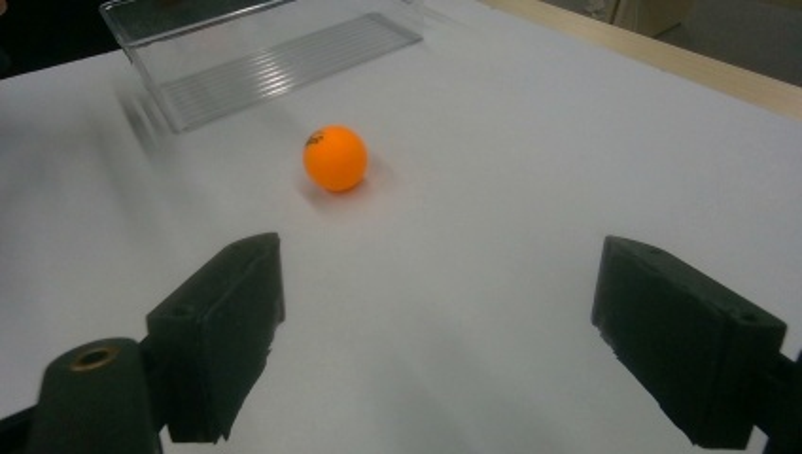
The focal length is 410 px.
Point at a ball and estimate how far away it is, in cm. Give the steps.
Position in the image: (335, 159)
Opposite edges: (335, 125), (335, 193)
Size in pixels = 193 - 125 = 68 px
True size ≈ 4.1 cm
Depth = focal length · true size / size in pixels = 410 · 4.1 / 68 = 24.7 cm
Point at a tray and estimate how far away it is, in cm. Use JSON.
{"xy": [256, 57], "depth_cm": 40.1}
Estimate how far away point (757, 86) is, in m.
0.36
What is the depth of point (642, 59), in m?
0.41
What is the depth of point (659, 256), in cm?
8.2
